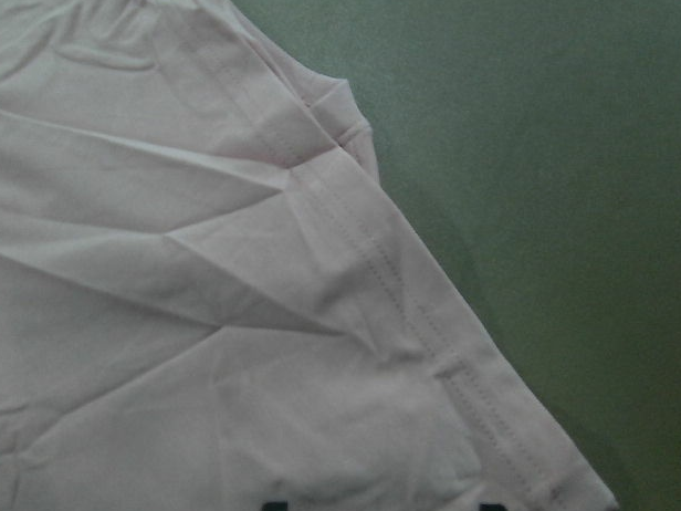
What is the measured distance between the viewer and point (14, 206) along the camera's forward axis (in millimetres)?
193

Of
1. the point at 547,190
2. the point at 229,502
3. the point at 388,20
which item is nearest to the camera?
the point at 229,502

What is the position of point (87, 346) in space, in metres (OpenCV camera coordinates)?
(-0.087, 0.031, 0.176)

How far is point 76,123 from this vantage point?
0.202 meters

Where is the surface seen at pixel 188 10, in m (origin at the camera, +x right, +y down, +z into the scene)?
(-0.064, -0.103, 0.215)

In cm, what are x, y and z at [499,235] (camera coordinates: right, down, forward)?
(5.5, -0.7, 17.9)

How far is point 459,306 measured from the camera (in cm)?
17.0

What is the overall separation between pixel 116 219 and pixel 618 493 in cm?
18.9

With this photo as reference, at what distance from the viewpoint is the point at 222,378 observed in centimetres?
17.0

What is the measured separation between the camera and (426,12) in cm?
20.9

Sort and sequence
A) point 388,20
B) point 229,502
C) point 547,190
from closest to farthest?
point 229,502, point 547,190, point 388,20

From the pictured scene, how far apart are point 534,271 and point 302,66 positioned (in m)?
0.119

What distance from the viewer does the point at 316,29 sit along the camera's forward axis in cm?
21.1

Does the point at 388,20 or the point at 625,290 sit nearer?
the point at 625,290

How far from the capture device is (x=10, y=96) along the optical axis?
20.8cm

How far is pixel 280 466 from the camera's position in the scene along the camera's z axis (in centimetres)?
16.0

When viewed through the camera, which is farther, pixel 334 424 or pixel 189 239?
pixel 189 239

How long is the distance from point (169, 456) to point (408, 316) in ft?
0.292

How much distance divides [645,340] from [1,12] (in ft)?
0.942

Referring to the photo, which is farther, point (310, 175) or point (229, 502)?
point (310, 175)

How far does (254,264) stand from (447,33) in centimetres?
12.1

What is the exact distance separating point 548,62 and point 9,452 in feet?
0.779

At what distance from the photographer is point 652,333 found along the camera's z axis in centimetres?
16.5
